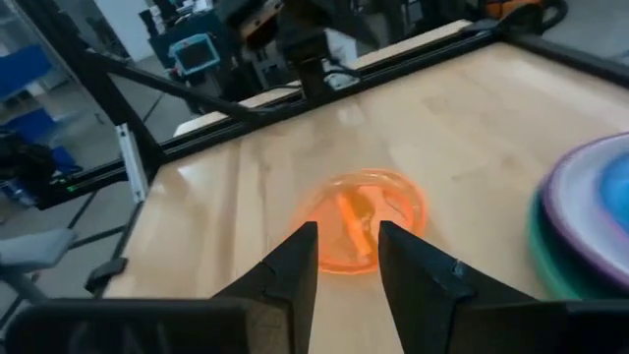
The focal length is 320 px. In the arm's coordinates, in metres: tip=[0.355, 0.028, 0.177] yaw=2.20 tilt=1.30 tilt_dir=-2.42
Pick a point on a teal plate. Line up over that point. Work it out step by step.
Teal plate: at (573, 281)
Where the gripper would land: below the picture
Offset right in the picture ≈ 0.119 m
Offset up in the picture ≈ 0.050 m
Picture right, in the arm's axes = (cos(yaw), sin(yaw)) = (cos(2.20), sin(2.20)) = (-0.589, 0.808)
Picture up, in the arm's axes = (-sin(yaw), cos(yaw)) = (-0.808, -0.589)
Move = offset right · picture right + offset up · picture up = 0.119 · (-0.589, 0.808) + 0.050 · (-0.808, -0.589) = (-0.110, 0.067) m
New position = tip + move = (0.355, 0.028) + (-0.110, 0.067) = (0.245, 0.095) m
Length of the move = √((-0.110)² + 0.067²) = 0.129 m
Lined up before the move (within 0.02 m)? 0.129 ≥ 0.02, so no
